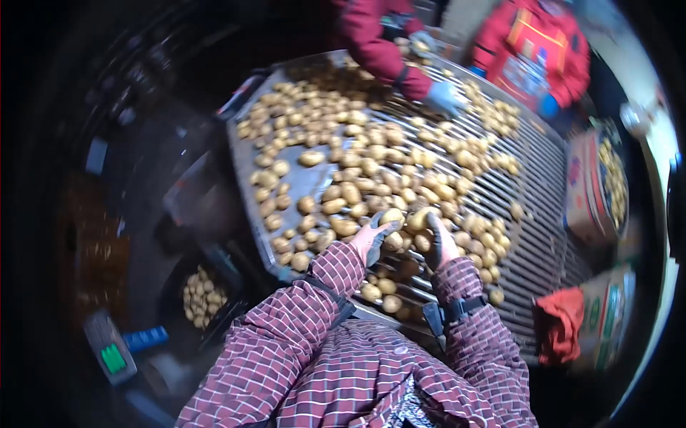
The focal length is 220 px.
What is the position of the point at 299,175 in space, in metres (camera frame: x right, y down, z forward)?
(-0.142, -0.097, 0.601)

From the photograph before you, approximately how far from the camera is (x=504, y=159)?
0.61 m

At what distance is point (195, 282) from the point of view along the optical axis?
27.49 inches

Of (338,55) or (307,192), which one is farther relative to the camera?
(338,55)

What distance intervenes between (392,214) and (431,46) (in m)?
0.71

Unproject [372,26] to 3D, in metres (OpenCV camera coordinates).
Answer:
(0.059, -0.484, 0.426)

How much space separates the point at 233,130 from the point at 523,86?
1342 millimetres

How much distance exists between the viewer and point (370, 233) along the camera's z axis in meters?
0.42

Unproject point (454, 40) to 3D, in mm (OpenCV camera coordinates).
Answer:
(688, -1113, 1001)

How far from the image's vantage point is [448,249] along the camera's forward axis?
15.02 inches

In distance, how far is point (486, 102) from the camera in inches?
26.81

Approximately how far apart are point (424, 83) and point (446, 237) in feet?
1.40

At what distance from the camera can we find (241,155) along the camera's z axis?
59.0 cm

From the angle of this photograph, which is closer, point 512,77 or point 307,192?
point 307,192

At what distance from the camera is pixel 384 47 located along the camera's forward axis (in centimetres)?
45.5

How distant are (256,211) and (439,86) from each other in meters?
0.62

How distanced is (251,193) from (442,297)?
1.739 feet

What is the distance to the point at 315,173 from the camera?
607 millimetres

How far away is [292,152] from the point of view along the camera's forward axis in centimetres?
65.1

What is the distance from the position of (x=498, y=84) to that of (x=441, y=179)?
81.8 cm
